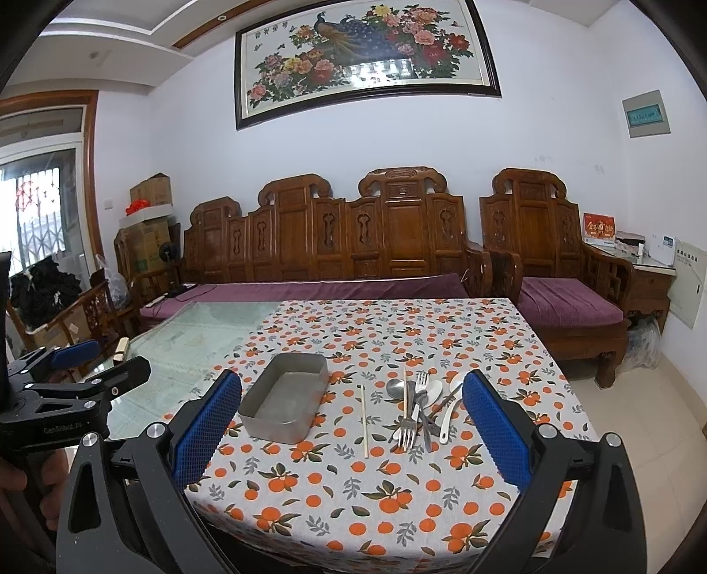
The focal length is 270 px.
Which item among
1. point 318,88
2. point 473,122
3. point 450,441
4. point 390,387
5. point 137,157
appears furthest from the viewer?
point 137,157

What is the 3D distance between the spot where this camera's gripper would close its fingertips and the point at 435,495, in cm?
30.2

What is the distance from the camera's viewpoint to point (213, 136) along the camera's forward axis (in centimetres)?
165.7

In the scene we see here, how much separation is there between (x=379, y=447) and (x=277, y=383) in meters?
0.277

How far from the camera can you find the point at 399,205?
1.514m

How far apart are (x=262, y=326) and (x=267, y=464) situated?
53.7 centimetres

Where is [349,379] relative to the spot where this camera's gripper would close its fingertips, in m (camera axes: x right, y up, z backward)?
(-0.007, -0.138, -0.436)

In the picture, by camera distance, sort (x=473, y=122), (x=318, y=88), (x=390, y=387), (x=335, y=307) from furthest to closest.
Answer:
1. (x=318, y=88)
2. (x=473, y=122)
3. (x=335, y=307)
4. (x=390, y=387)

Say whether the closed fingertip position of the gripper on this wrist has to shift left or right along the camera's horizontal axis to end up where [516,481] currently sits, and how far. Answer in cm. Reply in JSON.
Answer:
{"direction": "right", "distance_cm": 5.0}

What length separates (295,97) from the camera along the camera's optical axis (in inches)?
56.30

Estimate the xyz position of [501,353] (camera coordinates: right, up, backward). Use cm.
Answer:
(35.8, -13.3, -57.5)

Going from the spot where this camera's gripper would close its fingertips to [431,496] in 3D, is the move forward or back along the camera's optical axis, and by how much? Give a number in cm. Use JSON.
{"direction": "forward", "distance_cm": 15.7}

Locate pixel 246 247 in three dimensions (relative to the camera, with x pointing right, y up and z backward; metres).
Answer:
(-0.746, 0.360, -1.803)

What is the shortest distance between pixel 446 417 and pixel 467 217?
136.2 centimetres

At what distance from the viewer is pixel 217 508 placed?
0.883 ft

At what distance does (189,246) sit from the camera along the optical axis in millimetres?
1933

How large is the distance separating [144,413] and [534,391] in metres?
0.856

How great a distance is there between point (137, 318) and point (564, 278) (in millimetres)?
2866

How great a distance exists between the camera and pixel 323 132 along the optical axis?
59.16 inches

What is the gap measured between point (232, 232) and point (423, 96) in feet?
5.244

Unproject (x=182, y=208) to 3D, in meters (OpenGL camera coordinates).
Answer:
(-1.465, 0.778, -1.937)

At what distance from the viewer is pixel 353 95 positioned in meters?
1.364

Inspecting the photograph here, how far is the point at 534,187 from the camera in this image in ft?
4.160

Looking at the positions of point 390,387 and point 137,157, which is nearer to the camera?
point 390,387

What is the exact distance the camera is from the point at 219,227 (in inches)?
72.59

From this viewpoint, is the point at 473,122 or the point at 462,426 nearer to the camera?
the point at 462,426

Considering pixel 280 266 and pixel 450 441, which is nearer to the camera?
pixel 450 441
